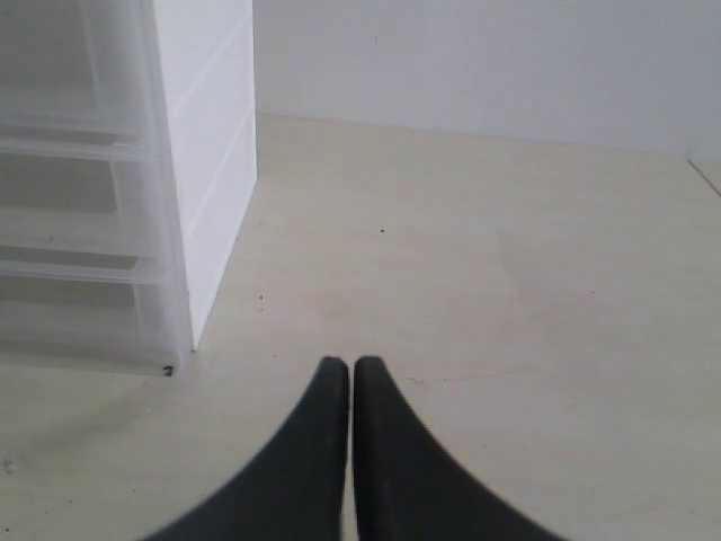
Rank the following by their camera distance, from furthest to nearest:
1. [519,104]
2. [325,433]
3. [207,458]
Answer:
1. [519,104]
2. [207,458]
3. [325,433]

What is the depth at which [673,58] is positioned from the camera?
599mm

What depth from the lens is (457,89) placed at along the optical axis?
2.085 ft

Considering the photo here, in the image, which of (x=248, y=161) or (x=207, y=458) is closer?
(x=207, y=458)

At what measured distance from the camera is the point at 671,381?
35.8 cm

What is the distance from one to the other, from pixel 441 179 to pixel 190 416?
13.86 inches

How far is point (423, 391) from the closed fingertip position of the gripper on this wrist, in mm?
224

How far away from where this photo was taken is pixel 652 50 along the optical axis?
1.955 ft

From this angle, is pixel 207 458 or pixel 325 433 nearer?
pixel 325 433

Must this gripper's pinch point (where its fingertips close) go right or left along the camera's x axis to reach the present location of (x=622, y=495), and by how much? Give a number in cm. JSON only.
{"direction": "right", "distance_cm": 13.6}

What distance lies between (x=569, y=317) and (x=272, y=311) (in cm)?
21.2

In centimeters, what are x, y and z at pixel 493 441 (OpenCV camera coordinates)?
(7.5, 10.7, 30.9)

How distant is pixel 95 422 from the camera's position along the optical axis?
0.30 m

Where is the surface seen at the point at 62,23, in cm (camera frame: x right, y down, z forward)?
(-12.3, -9.3, 23.2)

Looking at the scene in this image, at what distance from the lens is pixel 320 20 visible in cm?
60.4

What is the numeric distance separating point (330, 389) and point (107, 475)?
0.23 meters

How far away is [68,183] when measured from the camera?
0.28 meters

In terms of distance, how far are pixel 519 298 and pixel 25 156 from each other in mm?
327

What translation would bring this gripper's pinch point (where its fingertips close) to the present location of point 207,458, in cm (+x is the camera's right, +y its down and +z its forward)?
(-7.7, 7.6, 16.7)

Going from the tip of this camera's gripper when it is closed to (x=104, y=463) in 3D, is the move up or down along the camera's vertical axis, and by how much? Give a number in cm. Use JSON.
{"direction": "down", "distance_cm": 7.6}

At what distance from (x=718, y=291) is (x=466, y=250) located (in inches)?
7.80

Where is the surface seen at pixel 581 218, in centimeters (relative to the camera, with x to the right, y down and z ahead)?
(20.8, -2.8, 52.2)

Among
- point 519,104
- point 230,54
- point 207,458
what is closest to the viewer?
point 207,458

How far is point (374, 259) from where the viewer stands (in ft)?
1.45

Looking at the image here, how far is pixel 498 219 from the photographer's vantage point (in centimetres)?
51.0

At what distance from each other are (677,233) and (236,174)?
0.40 meters

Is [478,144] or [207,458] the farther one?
[478,144]
